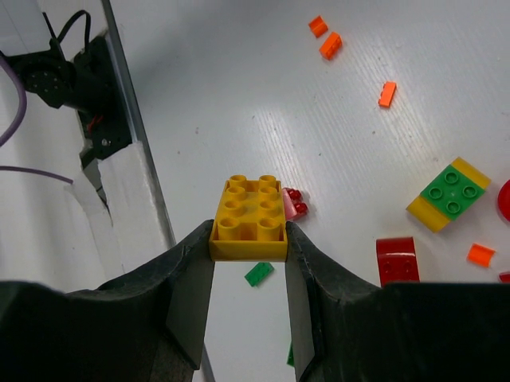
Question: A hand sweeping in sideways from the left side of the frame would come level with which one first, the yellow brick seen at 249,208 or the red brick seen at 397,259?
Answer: the yellow brick

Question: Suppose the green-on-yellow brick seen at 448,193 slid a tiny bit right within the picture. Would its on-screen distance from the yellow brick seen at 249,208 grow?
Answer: yes

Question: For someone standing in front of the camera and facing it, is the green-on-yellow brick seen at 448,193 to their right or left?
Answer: left

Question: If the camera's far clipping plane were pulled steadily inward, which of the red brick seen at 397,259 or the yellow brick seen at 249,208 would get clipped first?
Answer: the red brick

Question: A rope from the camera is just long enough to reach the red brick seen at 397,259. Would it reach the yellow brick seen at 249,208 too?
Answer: yes

